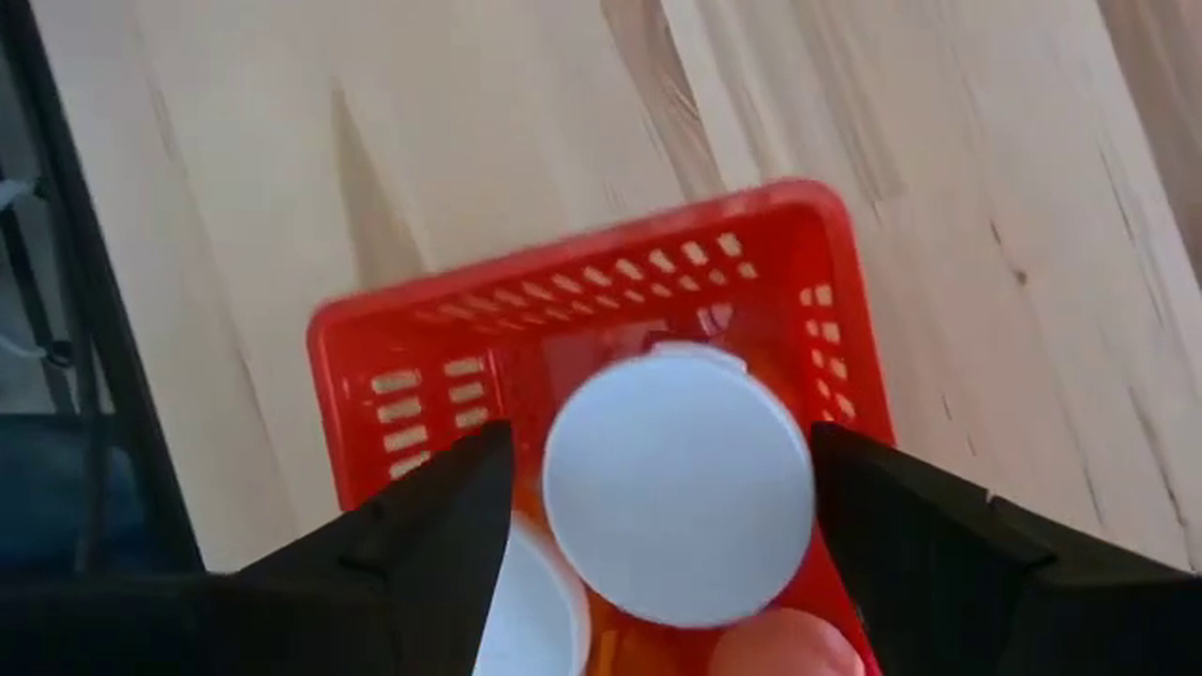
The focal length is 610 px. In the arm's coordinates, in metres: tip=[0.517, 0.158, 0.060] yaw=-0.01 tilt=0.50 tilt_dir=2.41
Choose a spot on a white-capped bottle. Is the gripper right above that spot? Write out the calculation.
White-capped bottle: pixel (680, 477)
Where the gripper would land: (670, 444)
Offset right in the image ≈ 0.006 m
Offset up in the image ≈ -0.002 m
Image right, in the arm's axes = (cos(yaw), sin(yaw)) = (cos(-0.01), sin(-0.01)) = (1.000, -0.010)
Image up, in the arm's axes = (-sin(yaw), cos(yaw)) = (0.010, 1.000)
Move = offset right × image right + offset up × image up = 0.006 × (1.000, -0.010) + (-0.002) × (0.010, 1.000) = (0.006, -0.002) m
New position = tip + move = (0.517, 0.158) + (0.006, -0.002) = (0.523, 0.156) m
Distance to move = √(0.006² + (-0.002)²) = 0.006 m
Lined up (within 0.02 m)? 0.006 < 0.02, so yes
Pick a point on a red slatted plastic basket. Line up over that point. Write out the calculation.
Red slatted plastic basket: pixel (378, 357)
Where the gripper would land: (670, 444)
Offset right in the image ≈ -0.081 m
Offset up in the image ≈ 0.012 m
Image right, in the arm's axes = (cos(yaw), sin(yaw)) = (cos(-0.01), sin(-0.01)) = (1.000, -0.010)
Image up, in the arm's axes = (-sin(yaw), cos(yaw)) = (0.010, 1.000)
Move = offset right × image right + offset up × image up = -0.081 × (1.000, -0.010) + 0.012 × (0.010, 1.000) = (-0.081, 0.013) m
New position = tip + move = (0.517, 0.158) + (-0.081, 0.013) = (0.436, 0.171) m
Distance to move = √((-0.081)² + 0.013²) = 0.082 m
Lined up already (within 0.02 m)? 0.082 ≥ 0.02, so no
